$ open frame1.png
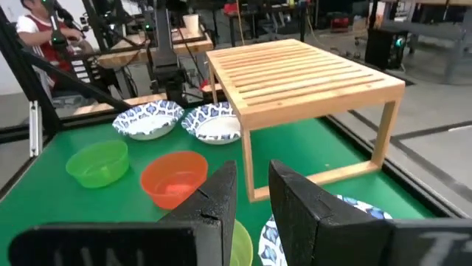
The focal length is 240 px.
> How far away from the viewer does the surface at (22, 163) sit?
approx. 54.2 cm
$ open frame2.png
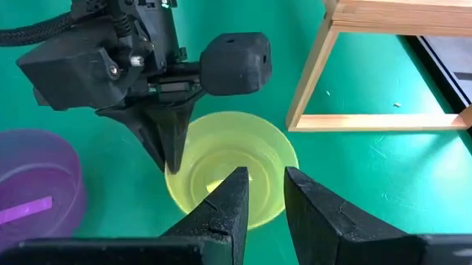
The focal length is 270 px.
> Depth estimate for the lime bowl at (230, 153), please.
approx. 27.1 cm
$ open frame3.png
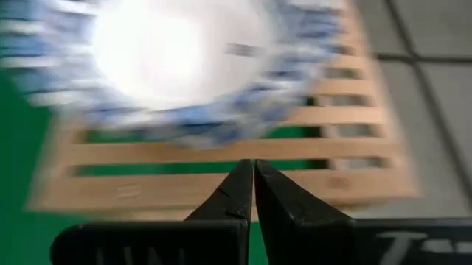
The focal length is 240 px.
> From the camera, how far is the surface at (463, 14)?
approx. 178.3 cm
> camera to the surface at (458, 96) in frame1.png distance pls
approx. 223.3 cm
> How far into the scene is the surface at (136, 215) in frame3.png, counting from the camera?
approx. 15.2 cm
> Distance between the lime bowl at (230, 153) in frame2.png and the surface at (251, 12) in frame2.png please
approx. 28.6 cm
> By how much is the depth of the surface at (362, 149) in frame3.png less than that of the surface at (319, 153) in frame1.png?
30.7 cm
